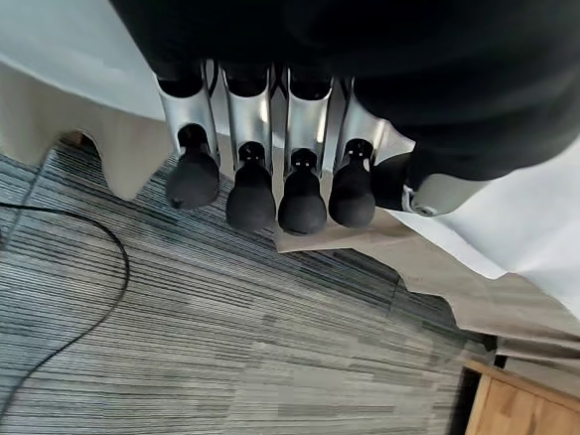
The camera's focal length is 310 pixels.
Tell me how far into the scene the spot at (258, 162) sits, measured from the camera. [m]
I'd estimate 0.113 m.
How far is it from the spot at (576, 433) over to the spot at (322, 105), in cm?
About 147.5 cm, straight-line.
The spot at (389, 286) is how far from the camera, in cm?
The spot at (389, 286) sits about 94.9 cm away.
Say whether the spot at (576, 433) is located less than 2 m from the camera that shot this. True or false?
true
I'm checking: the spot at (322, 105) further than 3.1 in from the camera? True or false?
true
